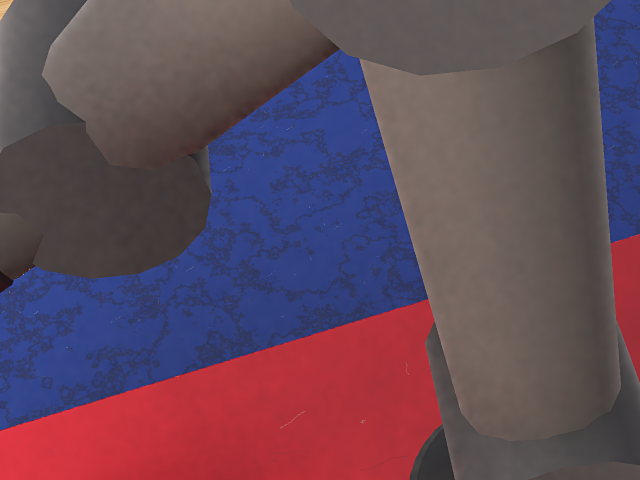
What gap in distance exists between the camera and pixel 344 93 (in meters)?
2.142

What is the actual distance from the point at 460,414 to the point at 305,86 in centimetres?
170.0

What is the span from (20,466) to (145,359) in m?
1.112

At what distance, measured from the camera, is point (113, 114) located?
16.23 inches

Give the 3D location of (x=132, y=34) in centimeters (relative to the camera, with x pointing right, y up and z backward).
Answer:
(-6.3, 6.9, -37.5)

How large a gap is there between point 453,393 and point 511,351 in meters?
0.098

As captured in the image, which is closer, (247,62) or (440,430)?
(247,62)

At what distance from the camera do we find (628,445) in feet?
1.536

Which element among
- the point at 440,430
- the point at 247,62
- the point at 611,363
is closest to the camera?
the point at 247,62

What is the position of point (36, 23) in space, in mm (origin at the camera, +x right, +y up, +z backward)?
(-121, 92, -476)

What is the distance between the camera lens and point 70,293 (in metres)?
1.842

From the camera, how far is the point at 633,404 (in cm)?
48.8

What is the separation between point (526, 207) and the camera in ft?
1.173

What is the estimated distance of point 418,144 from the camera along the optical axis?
0.345m

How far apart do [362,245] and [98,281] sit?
445 mm

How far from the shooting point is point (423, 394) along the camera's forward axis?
66.5cm

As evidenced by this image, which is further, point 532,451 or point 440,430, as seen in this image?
point 440,430

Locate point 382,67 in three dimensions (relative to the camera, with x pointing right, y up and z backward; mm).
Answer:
(18, 50, -326)

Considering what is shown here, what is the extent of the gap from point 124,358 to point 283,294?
0.275 meters

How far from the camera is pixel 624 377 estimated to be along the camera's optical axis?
49.8cm

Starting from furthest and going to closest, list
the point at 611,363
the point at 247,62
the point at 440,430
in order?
the point at 440,430
the point at 611,363
the point at 247,62

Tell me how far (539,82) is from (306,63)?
81 mm

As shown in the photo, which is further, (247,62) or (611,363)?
(611,363)
